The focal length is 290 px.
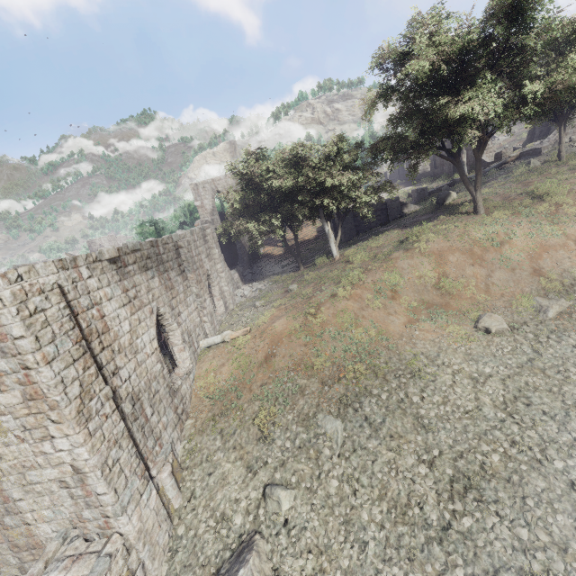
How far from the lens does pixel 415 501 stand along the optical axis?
7.90m

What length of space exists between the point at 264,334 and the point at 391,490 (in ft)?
26.5

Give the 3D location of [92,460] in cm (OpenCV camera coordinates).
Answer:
(-469, 413, 690)

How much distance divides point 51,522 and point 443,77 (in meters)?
24.1

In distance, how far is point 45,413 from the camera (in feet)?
21.6

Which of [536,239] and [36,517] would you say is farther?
[536,239]

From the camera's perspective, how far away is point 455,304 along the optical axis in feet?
47.8

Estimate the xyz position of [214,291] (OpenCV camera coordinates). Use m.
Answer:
(-5.12, 0.22, 20.09)

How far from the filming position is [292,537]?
26.1ft

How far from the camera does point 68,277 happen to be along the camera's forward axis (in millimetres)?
7934

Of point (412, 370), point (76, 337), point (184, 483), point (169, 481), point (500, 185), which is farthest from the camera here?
point (500, 185)

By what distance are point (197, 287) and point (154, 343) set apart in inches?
210

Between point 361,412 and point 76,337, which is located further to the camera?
point 361,412

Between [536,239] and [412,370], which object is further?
[536,239]

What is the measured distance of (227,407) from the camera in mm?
11914

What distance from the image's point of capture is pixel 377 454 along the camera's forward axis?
29.9 ft

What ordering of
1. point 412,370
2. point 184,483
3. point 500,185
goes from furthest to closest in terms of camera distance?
point 500,185, point 412,370, point 184,483

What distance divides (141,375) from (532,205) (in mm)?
22616

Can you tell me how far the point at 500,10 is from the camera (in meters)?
12.8

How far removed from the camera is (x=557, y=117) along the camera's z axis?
75.0ft

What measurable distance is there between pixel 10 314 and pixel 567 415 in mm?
15224

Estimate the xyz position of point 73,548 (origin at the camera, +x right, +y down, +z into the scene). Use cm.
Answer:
(-557, 676, 747)

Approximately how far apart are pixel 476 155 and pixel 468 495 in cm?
1835
